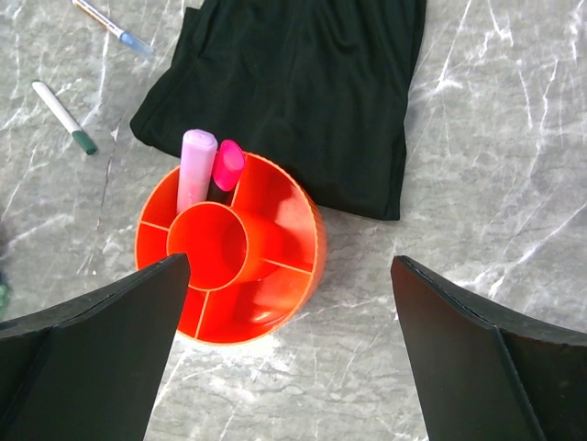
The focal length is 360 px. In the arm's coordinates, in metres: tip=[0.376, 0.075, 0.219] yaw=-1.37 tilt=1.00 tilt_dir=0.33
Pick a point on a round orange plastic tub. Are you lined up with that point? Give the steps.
Round orange plastic tub: pixel (255, 250)
Going straight down, the gripper lands at: (341, 260)
Gap right in the image ~ -0.048 m
Gap up in the image ~ 0.008 m
Image right, in the arm's axes = (cos(yaw), sin(yaw)) = (cos(-1.37), sin(-1.37)) = (0.199, -0.980)
Image up, in the arm's axes = (-sin(yaw), cos(yaw)) = (0.980, 0.199)
Move = gap right * image right + gap up * image up = -0.048 * (0.199, -0.980) + 0.008 * (0.980, 0.199) = (-0.002, 0.049) m
Goal = tip + move = (0.376, 0.075) + (-0.002, 0.049) = (0.374, 0.124) m
Distance to move = sqrt((-0.002)**2 + 0.049**2) = 0.049 m
Lined up (within 0.02 m)? 0.049 >= 0.02, so no
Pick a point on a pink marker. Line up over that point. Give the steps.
Pink marker: pixel (200, 144)
Going straight down, the gripper lands at: (341, 260)
Gap right in the image ~ -0.082 m
Gap up in the image ~ 0.080 m
Image right, in the arm's axes = (cos(yaw), sin(yaw)) = (cos(-1.37), sin(-1.37)) = (0.199, -0.980)
Image up, in the arm's axes = (-sin(yaw), cos(yaw)) = (0.980, 0.199)
Move = gap right * image right + gap up * image up = -0.082 * (0.199, -0.980) + 0.080 * (0.980, 0.199) = (0.062, 0.096) m
Goal = tip + move = (0.376, 0.075) + (0.062, 0.096) = (0.438, 0.171) m
Distance to move = sqrt(0.062**2 + 0.096**2) = 0.114 m
Lined up before the move (within 0.02 m)? 0.114 >= 0.02, so no
